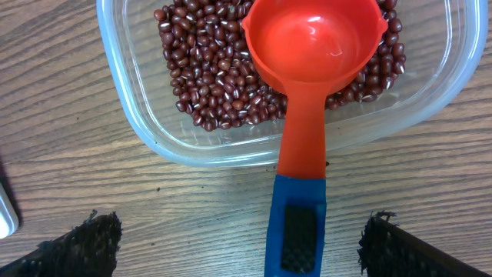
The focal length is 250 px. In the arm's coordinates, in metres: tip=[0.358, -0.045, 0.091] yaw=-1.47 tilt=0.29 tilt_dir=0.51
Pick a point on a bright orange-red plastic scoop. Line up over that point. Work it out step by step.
Bright orange-red plastic scoop: at (313, 38)
Spot straight below the gripper: (259, 163)
Error right in the image ≈ 0.029 m
Error up in the image ≈ 0.080 m
Image right, in the arm's axes = (cos(yaw), sin(yaw)) = (cos(-1.47), sin(-1.47)) = (0.101, -0.995)
Image up, in the arm's axes = (-sin(yaw), cos(yaw)) = (0.995, 0.101)
Move = error right × image right + error up × image up = 0.029 × (0.101, -0.995) + 0.080 × (0.995, 0.101) = (0.083, -0.021) m
Target = tip + move = (0.358, -0.045) + (0.083, -0.021) = (0.441, -0.066) m
Length of the move = √(0.083² + (-0.021)²) = 0.086 m
Lined up to begin with (within 0.02 m)? 0.086 ≥ 0.02, so no
